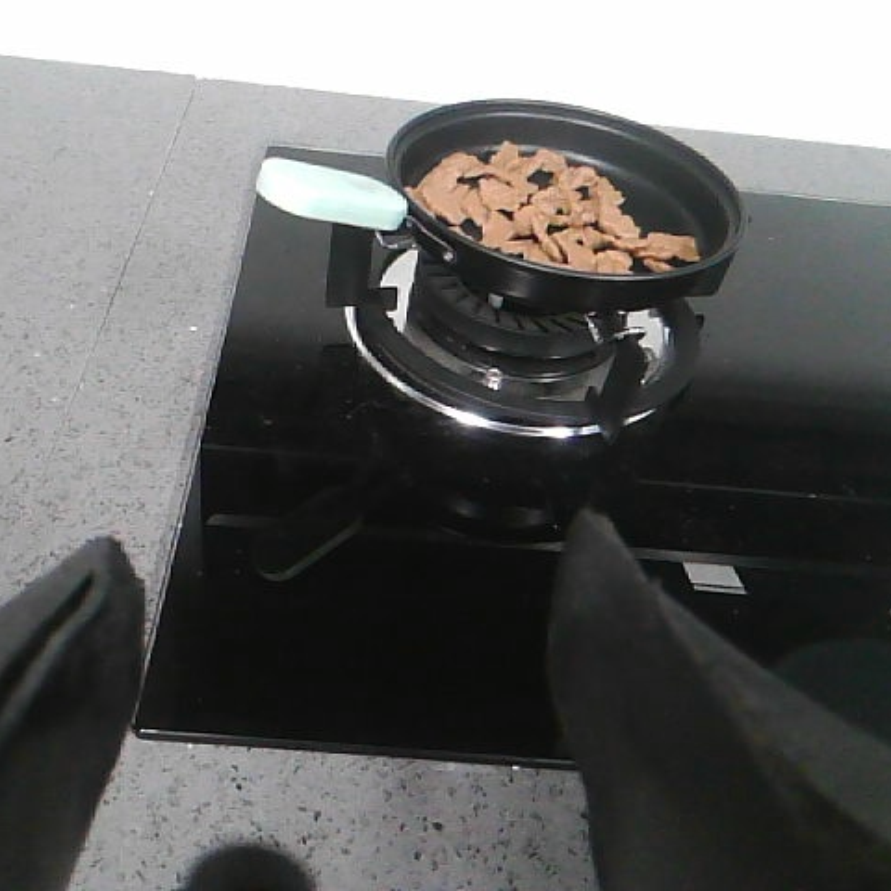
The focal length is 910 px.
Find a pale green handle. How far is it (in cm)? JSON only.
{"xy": [307, 190], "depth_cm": 32.4}
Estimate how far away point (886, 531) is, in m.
0.393
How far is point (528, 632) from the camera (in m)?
0.338
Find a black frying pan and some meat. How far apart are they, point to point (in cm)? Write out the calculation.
Black frying pan: pixel (678, 193), depth ≈ 45.1 cm
Meat: pixel (542, 208), depth ≈ 42.9 cm
Difference in the image plane ≈ 7.2 cm
Depth difference = 45.1 − 42.9 = 2.2 cm
Distance = √(difference in the image plane² + depth difference²) = √(7.2² + 2.2²) = 7.5 cm
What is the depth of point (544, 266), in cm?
35.7
